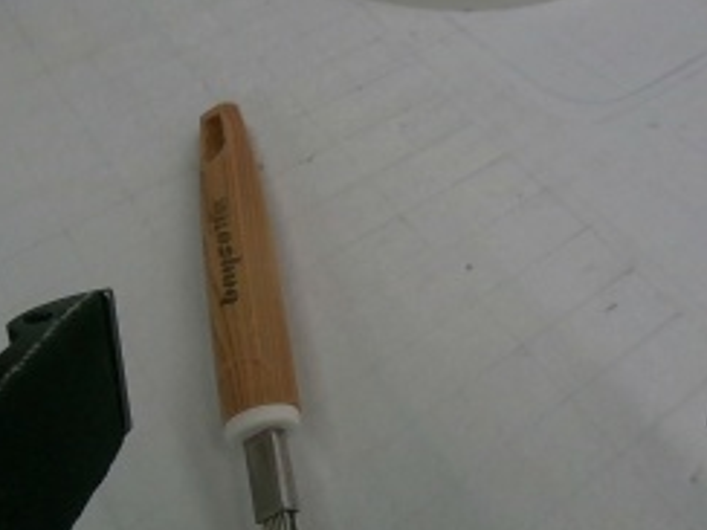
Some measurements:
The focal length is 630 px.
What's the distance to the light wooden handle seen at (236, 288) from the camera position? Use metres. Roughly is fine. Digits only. 0.17
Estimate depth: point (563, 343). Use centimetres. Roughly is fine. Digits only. 18
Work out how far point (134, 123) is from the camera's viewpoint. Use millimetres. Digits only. 228
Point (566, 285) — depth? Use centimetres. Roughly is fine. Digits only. 19
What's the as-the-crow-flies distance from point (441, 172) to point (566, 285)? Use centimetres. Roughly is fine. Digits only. 6
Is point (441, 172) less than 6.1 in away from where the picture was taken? No
